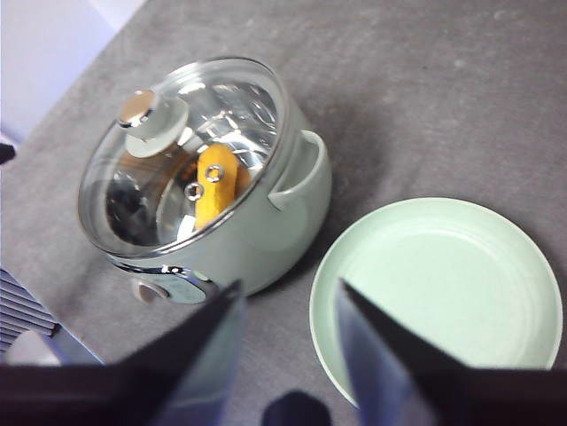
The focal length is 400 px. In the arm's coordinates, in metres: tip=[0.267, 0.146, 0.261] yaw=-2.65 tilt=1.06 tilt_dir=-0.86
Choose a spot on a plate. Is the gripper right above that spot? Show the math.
Plate: pixel (438, 294)
Where the gripper would land: (399, 422)
Offset right in the image ≈ 0.052 m
Offset up in the image ≈ 0.098 m
Image right, in the arm's axes = (cos(yaw), sin(yaw)) = (cos(-2.65), sin(-2.65)) = (-0.882, -0.472)
Image up, in the arm's axes = (-sin(yaw), cos(yaw)) = (0.472, -0.882)
Move = offset right × image right + offset up × image up = 0.052 × (-0.882, -0.472) + 0.098 × (0.472, -0.882) = (0.000, -0.111) m
New position = tip + move = (0.267, 0.146) + (0.000, -0.111) = (0.267, 0.035) m
Length of the move = √(0.000² + (-0.111)²) = 0.111 m
Lined up (within 0.02 m)? 0.111 ≥ 0.02, so no
